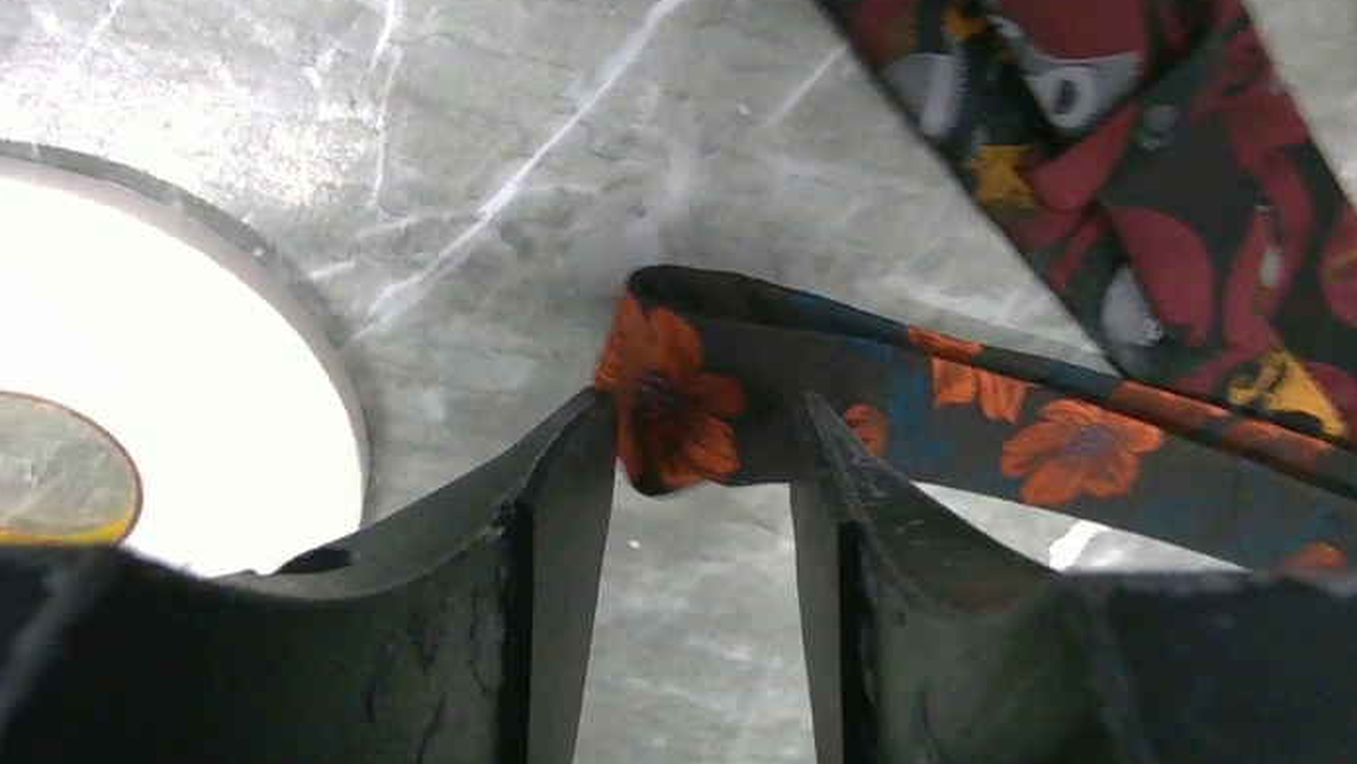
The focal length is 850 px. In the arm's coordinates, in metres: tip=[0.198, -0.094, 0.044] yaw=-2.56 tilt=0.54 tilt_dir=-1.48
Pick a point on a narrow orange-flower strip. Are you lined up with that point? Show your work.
Narrow orange-flower strip: at (676, 398)
Spot straight below the gripper: (686, 376)
Offset right in the image ≈ -0.002 m
Offset up in the image ≈ -0.005 m
Image right, in the arm's axes = (cos(yaw), sin(yaw)) = (cos(-2.56), sin(-2.56)) = (-0.836, -0.549)
Image up, in the arm's axes = (-sin(yaw), cos(yaw)) = (0.549, -0.836)
Move = offset right × image right + offset up × image up = -0.002 × (-0.836, -0.549) + (-0.005) × (0.549, -0.836) = (-0.001, 0.005) m
Target = tip + move = (0.198, -0.094) + (-0.001, 0.005) = (0.197, -0.089) m
Length of the move = √((-0.001)² + 0.005²) = 0.005 m
Lined up (within 0.02 m)? 0.005 < 0.02, so yes
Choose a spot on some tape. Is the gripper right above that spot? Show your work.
Tape: at (93, 310)
Spot straight below the gripper: (686, 376)
Offset right in the image ≈ -0.101 m
Offset up in the image ≈ 0.015 m
Image right, in the arm's axes = (cos(yaw), sin(yaw)) = (cos(-2.56), sin(-2.56)) = (-0.836, -0.549)
Image up, in the arm's axes = (-sin(yaw), cos(yaw)) = (0.549, -0.836)
Move = offset right × image right + offset up × image up = -0.101 × (-0.836, -0.549) + 0.015 × (0.549, -0.836) = (0.093, 0.043) m
Target = tip + move = (0.198, -0.094) + (0.093, 0.043) = (0.291, -0.051) m
Length of the move = √(0.093² + 0.043²) = 0.102 m
Lined up (within 0.02 m)? 0.102 ≥ 0.02, so no
